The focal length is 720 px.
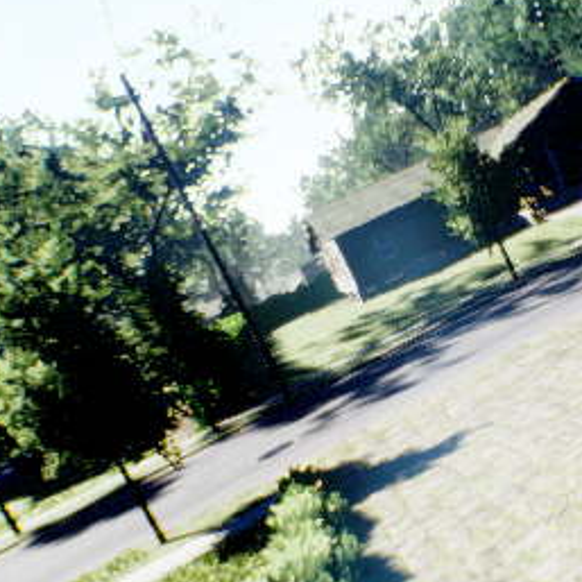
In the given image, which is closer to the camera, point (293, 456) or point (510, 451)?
point (510, 451)

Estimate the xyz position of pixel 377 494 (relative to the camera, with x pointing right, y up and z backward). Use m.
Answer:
(1.30, -3.03, -10.56)

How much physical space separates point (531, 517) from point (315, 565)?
2.04m

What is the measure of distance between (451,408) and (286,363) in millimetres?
19976

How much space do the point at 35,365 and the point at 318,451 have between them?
5871 millimetres

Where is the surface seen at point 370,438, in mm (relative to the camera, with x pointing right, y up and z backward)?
(1691, -3068, -14880)

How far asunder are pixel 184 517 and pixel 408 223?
30.4 metres

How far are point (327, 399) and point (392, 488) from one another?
38.7ft

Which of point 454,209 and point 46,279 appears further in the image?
point 454,209

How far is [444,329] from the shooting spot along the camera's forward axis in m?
24.2

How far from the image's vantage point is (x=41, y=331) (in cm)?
1398

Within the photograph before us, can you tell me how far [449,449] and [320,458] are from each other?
4908 millimetres

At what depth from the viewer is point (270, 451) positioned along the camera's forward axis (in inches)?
742

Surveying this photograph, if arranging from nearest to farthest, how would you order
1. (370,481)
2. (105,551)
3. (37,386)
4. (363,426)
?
1. (370,481)
2. (37,386)
3. (363,426)
4. (105,551)

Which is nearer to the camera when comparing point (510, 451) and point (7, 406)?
point (510, 451)

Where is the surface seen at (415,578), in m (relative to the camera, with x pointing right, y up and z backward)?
(1.15, -2.65, -6.44)

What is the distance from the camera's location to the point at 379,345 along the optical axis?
90.6 ft

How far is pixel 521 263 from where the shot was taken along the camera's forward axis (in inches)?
1210

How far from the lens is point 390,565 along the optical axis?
719cm

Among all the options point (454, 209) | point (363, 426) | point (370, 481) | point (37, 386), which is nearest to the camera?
point (370, 481)

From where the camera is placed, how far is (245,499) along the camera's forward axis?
15018mm

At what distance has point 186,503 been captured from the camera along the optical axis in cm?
1796

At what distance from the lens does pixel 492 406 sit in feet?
41.0
